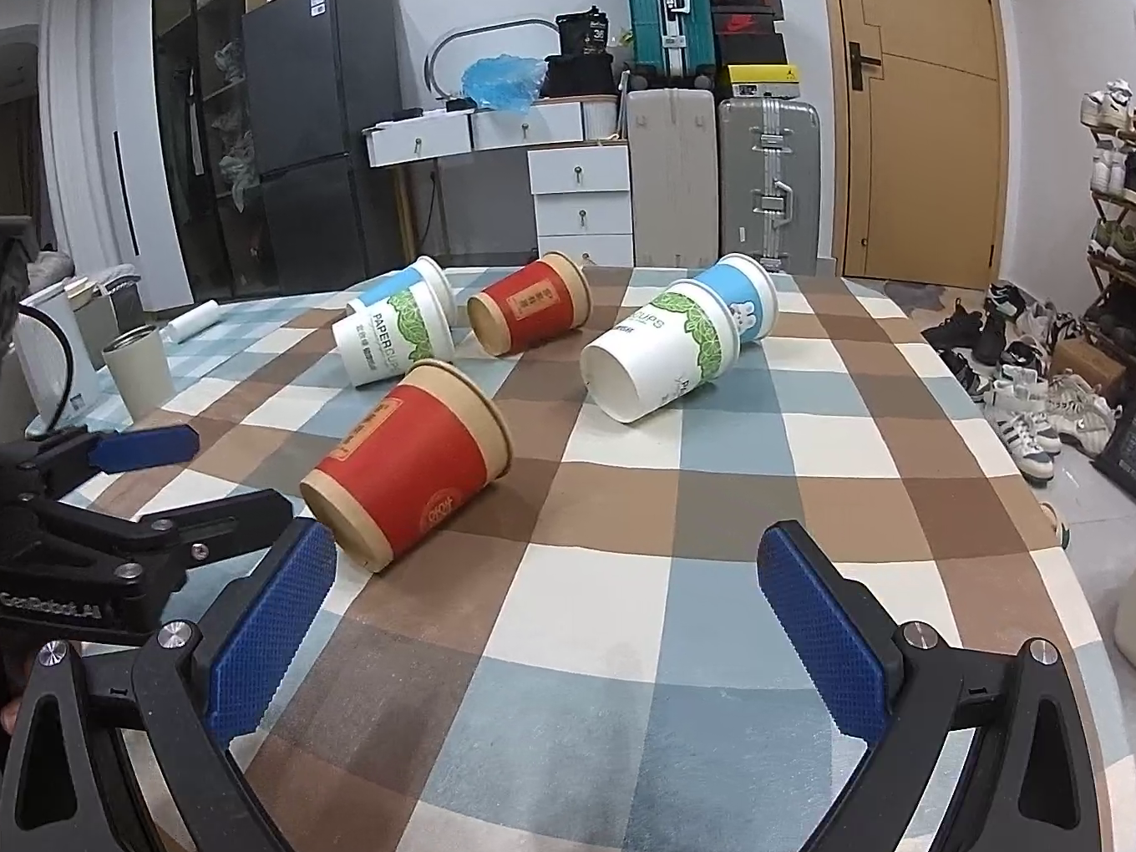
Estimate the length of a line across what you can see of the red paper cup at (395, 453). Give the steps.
True size ≈ 6.2 cm
Endpoints: (362, 420), (453, 511)
Apparent size = √((453 - 362)² + (511 - 420)²) = 129 px
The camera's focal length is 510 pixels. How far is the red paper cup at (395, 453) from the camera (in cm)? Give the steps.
Depth = focal length · true size / apparent size = 510 · 6.2 / 129 = 24.5 cm
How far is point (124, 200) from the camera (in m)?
2.63
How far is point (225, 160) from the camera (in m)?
2.35
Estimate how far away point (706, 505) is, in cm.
25.3
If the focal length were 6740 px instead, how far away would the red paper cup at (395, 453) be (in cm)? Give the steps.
Depth = focal length · true size / apparent size = 6740 · 6.2 / 129 = 323.9 cm
